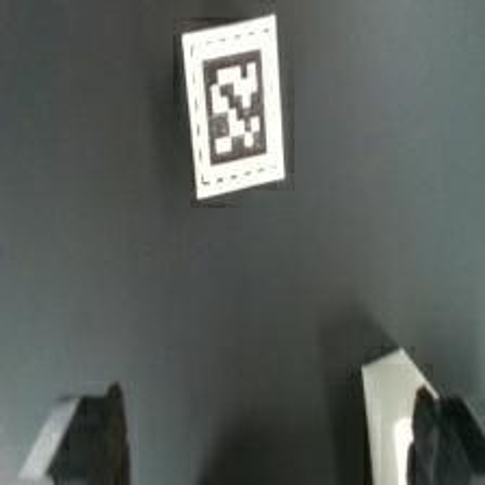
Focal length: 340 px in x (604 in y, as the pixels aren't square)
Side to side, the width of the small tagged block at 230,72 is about 3.0 cm.
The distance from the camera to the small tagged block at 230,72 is 11.3 cm.
